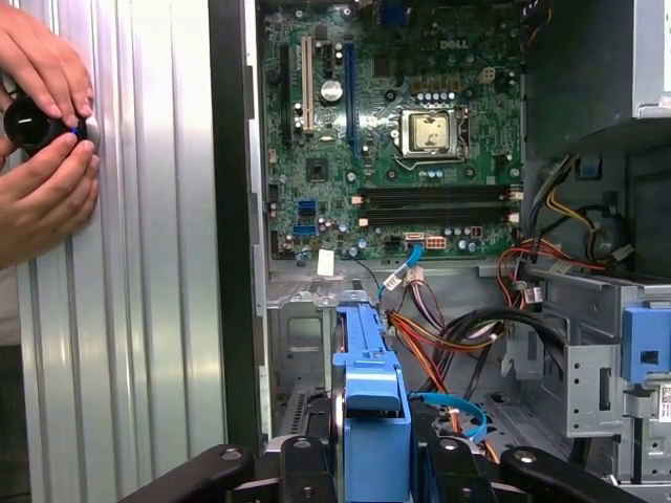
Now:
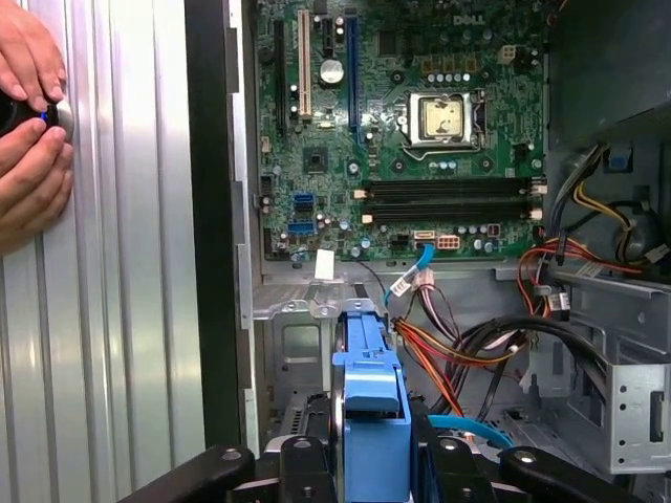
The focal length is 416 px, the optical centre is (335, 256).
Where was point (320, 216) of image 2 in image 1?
[321, 220]
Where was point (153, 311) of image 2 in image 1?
[171, 305]
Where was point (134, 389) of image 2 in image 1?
[154, 379]
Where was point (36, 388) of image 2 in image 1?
[65, 375]
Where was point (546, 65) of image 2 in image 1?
[523, 84]
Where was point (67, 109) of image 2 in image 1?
[94, 124]
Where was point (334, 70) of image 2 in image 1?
[334, 90]
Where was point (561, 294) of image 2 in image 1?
[535, 289]
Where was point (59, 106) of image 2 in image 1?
[87, 121]
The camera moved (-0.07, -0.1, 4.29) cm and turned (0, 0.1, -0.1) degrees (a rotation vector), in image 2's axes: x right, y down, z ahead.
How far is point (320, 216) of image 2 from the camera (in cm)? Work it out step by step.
In image 1: (321, 220)
Lens distortion: small
Corrected for the turn = (321, 220) rotated by (0, -0.1, 0.1) degrees = (320, 220)
Shift in y = 220 - 216 = 4 px, too small to triangulate
Depth ≈ 36.0 cm
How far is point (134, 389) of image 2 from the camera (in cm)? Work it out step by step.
In image 1: (154, 379)
Lens distortion: small
Corrected for the turn = (154, 379) rotated by (0, -0.1, 0.1) degrees = (153, 379)
Shift in x = 153 - 134 = 19 px
Pixels from centre = 153 - 335 = -182 px
Depth = (focal length × move right - pixels from centre × move ahead) / shift = (416 × (-0.07) - (-182) × 4.29) / 19 = (-29.12 - (-780.78)) / 19 = 751.66 / 19 = 39.6 cm
